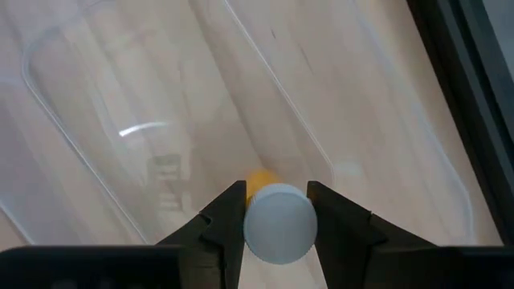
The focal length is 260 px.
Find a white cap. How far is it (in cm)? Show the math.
Position in the image: (281, 220)
Opposite edges: (280, 184), (280, 263)
Span in pixels = 263 - 184 = 79 px
Physical span ≈ 2.7 cm
Distance = focal length × physical span / span in pixels = 260 × 2.7 / 79 = 8.9 cm
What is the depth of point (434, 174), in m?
0.18
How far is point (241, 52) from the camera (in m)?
0.16
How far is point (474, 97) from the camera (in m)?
0.16
